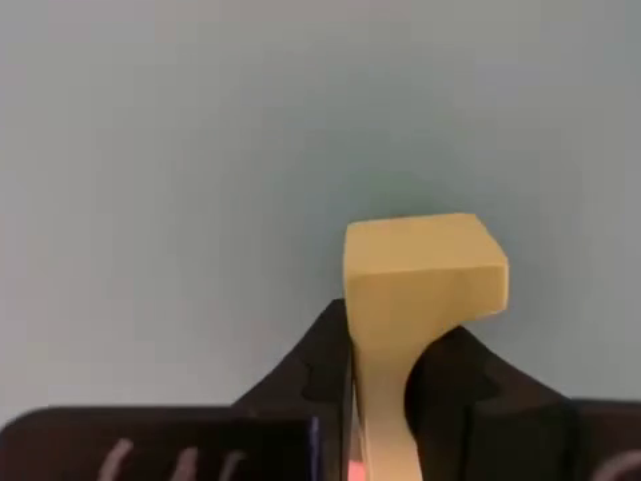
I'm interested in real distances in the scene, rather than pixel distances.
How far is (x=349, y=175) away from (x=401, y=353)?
0.157ft

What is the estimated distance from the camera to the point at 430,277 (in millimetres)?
76

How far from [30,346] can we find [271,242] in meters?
0.086

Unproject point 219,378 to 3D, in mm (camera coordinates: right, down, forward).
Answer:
(-31, 43, 133)

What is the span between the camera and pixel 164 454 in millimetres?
35

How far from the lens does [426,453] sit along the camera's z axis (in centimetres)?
8.0

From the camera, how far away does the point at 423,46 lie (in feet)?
0.327

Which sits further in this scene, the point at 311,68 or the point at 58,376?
the point at 58,376

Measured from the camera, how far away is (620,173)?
0.105 m

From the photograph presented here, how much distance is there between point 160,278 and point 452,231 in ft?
0.266

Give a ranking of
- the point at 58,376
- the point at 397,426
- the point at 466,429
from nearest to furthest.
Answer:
1. the point at 466,429
2. the point at 397,426
3. the point at 58,376

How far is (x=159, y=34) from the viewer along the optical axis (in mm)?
103

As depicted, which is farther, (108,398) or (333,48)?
(108,398)

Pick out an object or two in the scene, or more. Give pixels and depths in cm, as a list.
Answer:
- yellow-green block [425,267]: 7.7 cm

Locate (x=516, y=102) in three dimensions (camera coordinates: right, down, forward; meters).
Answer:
(0.047, -0.033, 0.102)

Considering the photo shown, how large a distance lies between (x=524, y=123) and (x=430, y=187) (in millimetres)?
27

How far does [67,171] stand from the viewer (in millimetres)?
116

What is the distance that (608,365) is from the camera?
0.122 metres
